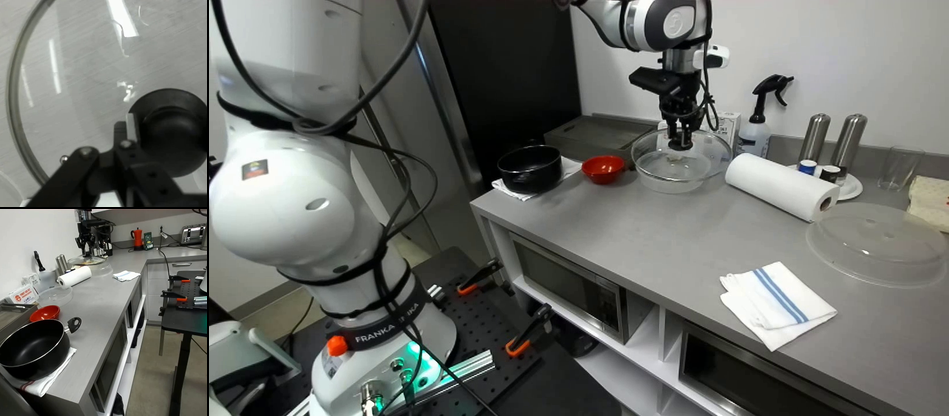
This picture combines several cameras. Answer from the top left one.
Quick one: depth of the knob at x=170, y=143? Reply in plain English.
Looking through the camera, the knob at x=170, y=143 is about 151 mm away.
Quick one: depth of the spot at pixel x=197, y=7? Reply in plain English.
Looking through the camera, the spot at pixel x=197, y=7 is about 385 mm away.
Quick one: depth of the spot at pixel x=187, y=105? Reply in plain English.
Looking through the camera, the spot at pixel x=187, y=105 is about 159 mm away.
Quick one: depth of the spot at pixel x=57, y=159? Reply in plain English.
Looking through the camera, the spot at pixel x=57, y=159 is about 490 mm away.
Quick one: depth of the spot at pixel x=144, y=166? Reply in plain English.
Looking through the camera, the spot at pixel x=144, y=166 is about 101 mm away.
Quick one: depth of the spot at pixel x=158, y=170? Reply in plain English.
Looking through the camera, the spot at pixel x=158, y=170 is about 98 mm away.
